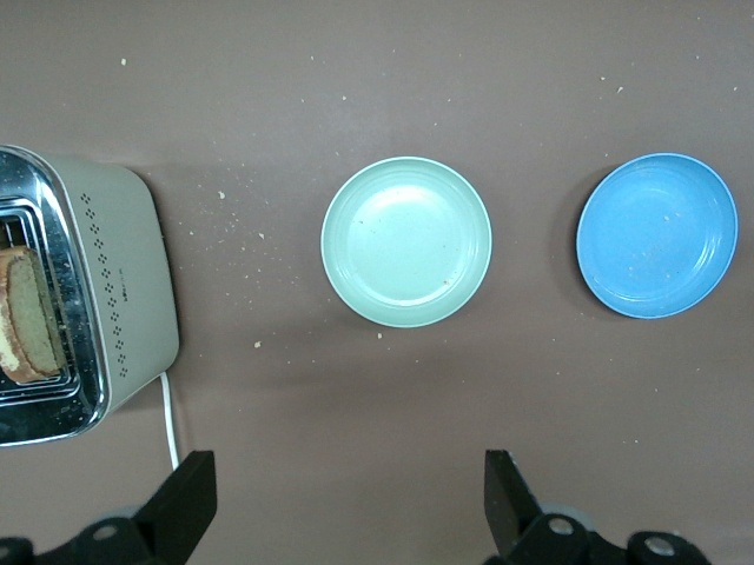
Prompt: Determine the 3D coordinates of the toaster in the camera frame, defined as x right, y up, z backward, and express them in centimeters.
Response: (-25.1, 6.3, -38.2)

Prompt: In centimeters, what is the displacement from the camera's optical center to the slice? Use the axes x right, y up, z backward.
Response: (-26.6, -4.6, -34.3)

